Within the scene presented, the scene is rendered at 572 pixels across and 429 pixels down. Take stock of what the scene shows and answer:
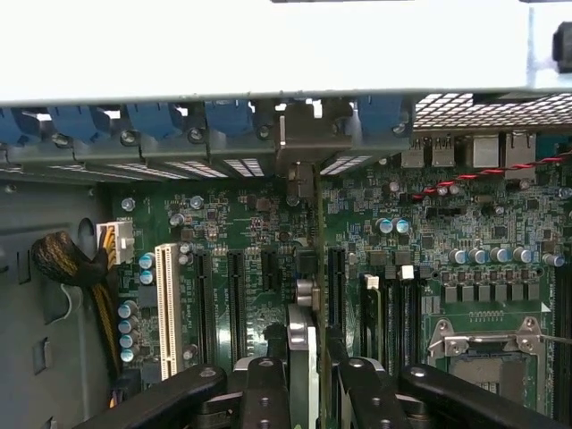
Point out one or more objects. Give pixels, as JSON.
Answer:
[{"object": "gpu", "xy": [303, 296]}]

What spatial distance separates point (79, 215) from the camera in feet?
0.62

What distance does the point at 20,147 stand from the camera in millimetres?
104

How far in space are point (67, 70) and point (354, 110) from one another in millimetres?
73

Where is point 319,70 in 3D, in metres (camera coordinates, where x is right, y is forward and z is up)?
(0.006, 0.064, 0.027)

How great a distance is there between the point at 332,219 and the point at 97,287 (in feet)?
0.46

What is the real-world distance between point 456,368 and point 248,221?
0.16 metres

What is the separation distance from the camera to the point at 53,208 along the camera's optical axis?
16.8 cm

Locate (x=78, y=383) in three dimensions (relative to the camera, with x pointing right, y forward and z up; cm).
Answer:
(-11.0, 18.5, -8.8)

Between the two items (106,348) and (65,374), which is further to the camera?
(106,348)

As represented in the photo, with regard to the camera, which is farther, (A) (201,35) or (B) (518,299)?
(B) (518,299)

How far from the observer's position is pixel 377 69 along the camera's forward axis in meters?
0.07

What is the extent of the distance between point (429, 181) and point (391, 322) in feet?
0.29

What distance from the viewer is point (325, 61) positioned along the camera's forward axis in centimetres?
6.4

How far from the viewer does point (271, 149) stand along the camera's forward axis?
0.11 metres

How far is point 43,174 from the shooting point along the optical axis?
0.426 feet

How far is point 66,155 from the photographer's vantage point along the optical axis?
0.346 ft

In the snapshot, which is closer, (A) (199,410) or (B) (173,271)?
(A) (199,410)
